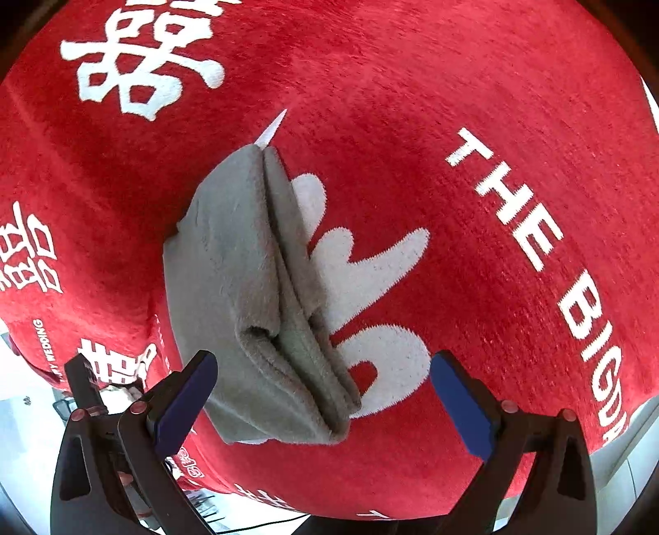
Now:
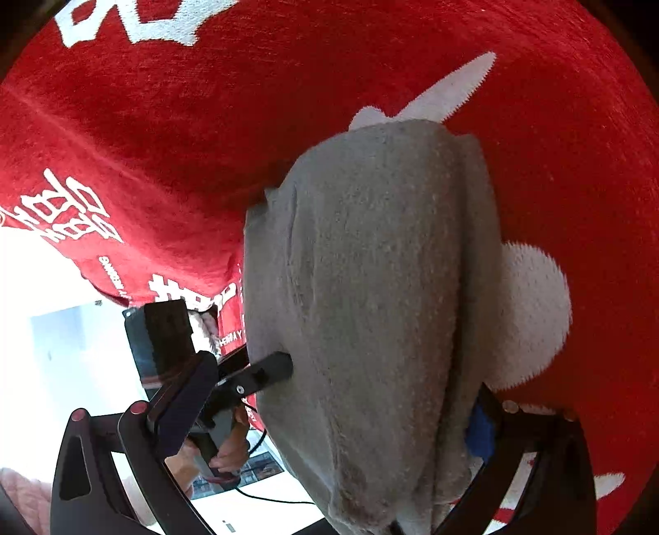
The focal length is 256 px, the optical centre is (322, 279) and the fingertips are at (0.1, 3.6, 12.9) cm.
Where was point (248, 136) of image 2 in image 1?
[171, 178]
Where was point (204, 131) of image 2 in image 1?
[148, 173]
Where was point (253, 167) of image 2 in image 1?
[172, 201]
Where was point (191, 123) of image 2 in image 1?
[141, 167]
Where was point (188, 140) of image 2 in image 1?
[136, 180]
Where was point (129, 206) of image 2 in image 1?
[82, 238]
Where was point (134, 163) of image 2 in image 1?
[101, 191]
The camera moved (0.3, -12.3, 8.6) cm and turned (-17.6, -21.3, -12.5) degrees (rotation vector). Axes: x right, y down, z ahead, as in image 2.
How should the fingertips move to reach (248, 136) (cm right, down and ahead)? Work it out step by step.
In image 1: (171, 178)
Lens distortion: too large to triangulate
Estimated depth ≈ 15.5 cm
Right of the camera ≈ -5.3 cm
Down from the camera ≈ -10.2 cm
From the fingertips = (right, down, depth) - fingertips = (-5.3, -10.2, 15.5) - (0.1, 3.6, 12.9) = (-5.4, -13.8, 2.6) cm
Between the fingers? no
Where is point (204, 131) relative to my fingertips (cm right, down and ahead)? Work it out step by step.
In image 1: (148, 173)
Lens distortion: too large to triangulate
Estimated depth ≈ 14.0 cm
Right of the camera ≈ -8.1 cm
Down from the camera ≈ -10.2 cm
From the fingertips = (right, down, depth) - fingertips = (-8.1, -10.2, 14.0) - (0.1, 3.6, 12.9) = (-8.2, -13.8, 1.1) cm
Between the fingers? no
